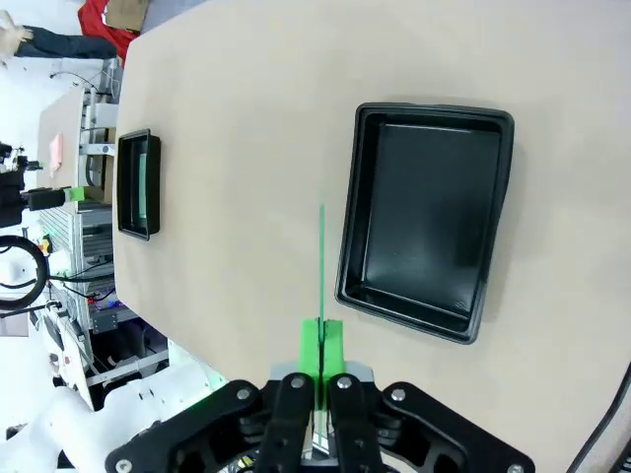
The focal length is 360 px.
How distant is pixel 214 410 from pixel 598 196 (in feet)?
0.977

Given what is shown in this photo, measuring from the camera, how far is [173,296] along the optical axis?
0.574 m

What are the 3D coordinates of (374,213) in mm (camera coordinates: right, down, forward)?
(57, -31, 336)

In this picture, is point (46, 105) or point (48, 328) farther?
point (46, 105)

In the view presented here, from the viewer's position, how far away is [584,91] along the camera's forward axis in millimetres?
208

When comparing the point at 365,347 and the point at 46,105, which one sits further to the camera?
the point at 46,105

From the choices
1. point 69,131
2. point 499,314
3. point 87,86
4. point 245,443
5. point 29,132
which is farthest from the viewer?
point 87,86

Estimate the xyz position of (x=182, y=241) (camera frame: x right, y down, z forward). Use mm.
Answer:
(-211, -6, 536)

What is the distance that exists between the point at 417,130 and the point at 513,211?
112 millimetres

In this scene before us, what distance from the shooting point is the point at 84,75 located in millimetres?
2516

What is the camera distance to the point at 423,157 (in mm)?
301

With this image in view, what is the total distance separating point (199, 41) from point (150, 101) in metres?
0.165

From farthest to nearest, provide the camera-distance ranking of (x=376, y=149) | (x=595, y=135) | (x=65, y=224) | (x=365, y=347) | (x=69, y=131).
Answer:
1. (x=65, y=224)
2. (x=69, y=131)
3. (x=365, y=347)
4. (x=376, y=149)
5. (x=595, y=135)

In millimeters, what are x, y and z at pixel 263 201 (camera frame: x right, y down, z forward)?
(-63, -54, 422)

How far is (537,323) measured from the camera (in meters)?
0.257

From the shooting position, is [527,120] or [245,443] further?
[527,120]

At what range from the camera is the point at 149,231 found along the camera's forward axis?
549 mm

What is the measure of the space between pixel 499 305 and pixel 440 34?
0.829ft

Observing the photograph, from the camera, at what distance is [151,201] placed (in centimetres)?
54.6

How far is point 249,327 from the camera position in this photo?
1.524 feet

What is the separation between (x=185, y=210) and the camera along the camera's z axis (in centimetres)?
52.2

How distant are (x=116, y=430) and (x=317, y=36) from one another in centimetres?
76.0

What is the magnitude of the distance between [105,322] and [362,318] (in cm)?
174.4
